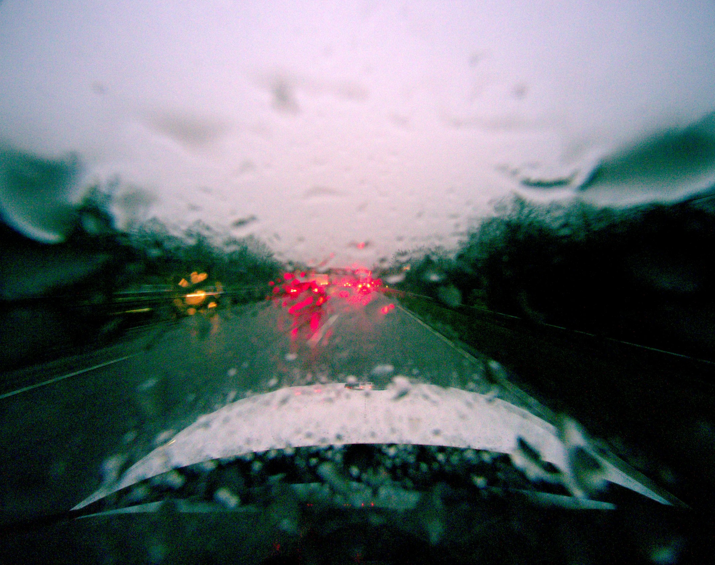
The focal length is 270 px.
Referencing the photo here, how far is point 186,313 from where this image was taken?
1360 centimetres

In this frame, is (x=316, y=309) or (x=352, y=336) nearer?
(x=352, y=336)

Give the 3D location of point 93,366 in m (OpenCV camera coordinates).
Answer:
(-5.05, 1.58, 5.01)

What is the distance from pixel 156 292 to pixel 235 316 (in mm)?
8661

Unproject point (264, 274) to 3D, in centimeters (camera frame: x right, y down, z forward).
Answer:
(-844, -58, 2301)

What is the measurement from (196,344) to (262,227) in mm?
17537

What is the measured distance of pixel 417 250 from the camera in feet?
70.8

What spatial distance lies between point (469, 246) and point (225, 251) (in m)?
20.2

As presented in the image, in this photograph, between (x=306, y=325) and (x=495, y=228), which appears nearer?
(x=306, y=325)

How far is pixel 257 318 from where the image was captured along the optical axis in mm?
22803

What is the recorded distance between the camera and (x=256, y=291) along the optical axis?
74.7 ft

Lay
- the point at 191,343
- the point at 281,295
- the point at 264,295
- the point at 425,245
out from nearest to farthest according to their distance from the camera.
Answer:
1. the point at 191,343
2. the point at 281,295
3. the point at 425,245
4. the point at 264,295

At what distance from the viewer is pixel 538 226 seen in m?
19.8

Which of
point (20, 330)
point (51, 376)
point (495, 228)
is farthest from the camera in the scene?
point (495, 228)

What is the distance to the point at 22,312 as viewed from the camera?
8.16 m

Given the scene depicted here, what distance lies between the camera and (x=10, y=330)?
7465 mm

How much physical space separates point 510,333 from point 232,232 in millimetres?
21404

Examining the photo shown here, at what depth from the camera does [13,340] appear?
7.07 m

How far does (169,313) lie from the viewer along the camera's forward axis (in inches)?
499

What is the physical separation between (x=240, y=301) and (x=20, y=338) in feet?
49.1

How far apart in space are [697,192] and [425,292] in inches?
569

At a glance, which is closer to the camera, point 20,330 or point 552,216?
point 20,330

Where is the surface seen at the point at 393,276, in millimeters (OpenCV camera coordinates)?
(2584, -386, 22032)
